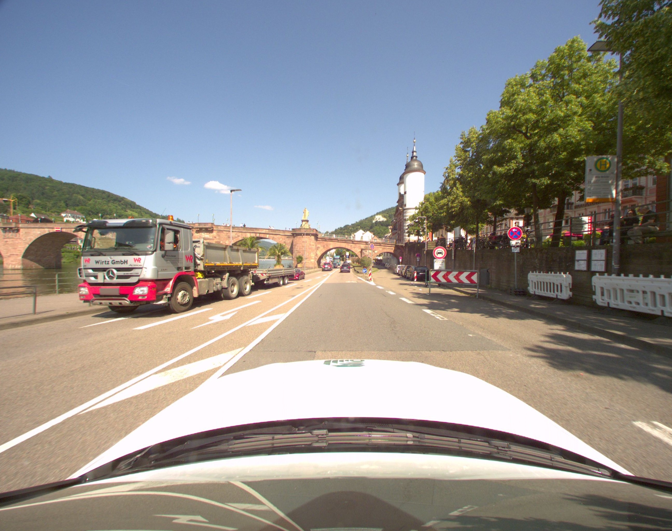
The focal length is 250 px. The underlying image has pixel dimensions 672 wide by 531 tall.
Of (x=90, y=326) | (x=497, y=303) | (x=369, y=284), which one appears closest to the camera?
(x=90, y=326)

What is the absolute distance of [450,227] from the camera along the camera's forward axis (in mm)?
34902

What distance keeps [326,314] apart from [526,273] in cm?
929

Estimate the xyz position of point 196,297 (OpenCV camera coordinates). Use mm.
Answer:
(-5414, 1225, 9409)

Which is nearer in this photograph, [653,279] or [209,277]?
[653,279]

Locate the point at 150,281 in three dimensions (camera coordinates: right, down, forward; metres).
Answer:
(-5.67, 0.52, 7.49)

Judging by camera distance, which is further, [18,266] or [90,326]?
[18,266]

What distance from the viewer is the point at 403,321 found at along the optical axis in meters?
6.58

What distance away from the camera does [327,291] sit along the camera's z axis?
14.3 meters

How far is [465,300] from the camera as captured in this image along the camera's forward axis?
10.4m

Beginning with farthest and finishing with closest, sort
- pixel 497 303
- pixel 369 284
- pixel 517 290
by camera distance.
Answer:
pixel 369 284 > pixel 517 290 > pixel 497 303

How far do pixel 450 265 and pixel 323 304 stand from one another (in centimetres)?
1580

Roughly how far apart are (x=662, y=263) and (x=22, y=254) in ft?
377

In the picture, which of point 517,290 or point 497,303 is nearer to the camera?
point 497,303

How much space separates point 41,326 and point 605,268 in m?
16.0

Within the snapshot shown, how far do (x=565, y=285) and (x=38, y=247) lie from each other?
371 ft

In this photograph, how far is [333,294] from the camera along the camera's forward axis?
13.2m

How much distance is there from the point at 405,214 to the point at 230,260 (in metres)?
56.1

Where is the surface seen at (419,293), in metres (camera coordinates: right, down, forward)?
(4.04, 1.51, 12.97)

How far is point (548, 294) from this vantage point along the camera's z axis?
9146 mm

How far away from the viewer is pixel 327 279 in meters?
26.6

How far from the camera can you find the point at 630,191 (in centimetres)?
3292

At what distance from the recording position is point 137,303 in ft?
24.7
